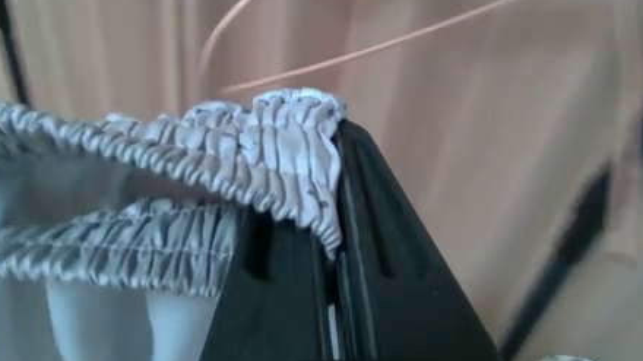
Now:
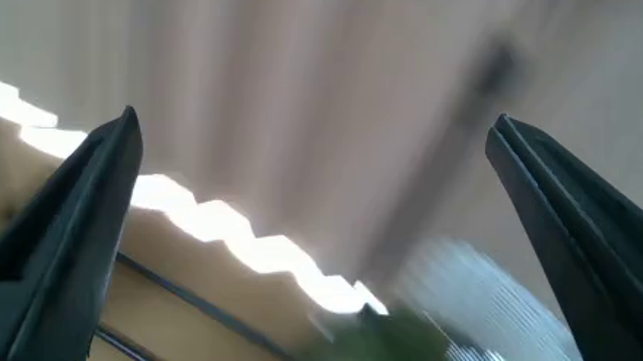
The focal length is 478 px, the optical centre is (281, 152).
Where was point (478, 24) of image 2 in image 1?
[544, 107]
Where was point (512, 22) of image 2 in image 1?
[582, 103]
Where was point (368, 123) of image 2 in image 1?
[435, 211]
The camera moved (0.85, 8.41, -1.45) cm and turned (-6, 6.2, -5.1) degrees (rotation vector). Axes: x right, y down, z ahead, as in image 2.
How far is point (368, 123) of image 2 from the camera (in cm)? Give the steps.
Same point in image 1: (435, 211)
Lens distortion: small
With the camera's turn undone = (435, 211) rotated by (6, -6.2, 5.1) degrees = (375, 170)
Shift in y = 170 − 123 = 47 px
Pixels from centre = 170 − 152 = 18 px
Depth = (focal length × move down − pixels from centre × move ahead) / shift = (478 × 8.41 − 18 × (-1.45)) / 47 = (4019.98 − (-26.1)) / 47 = 4046.08 / 47 = 86.1 cm
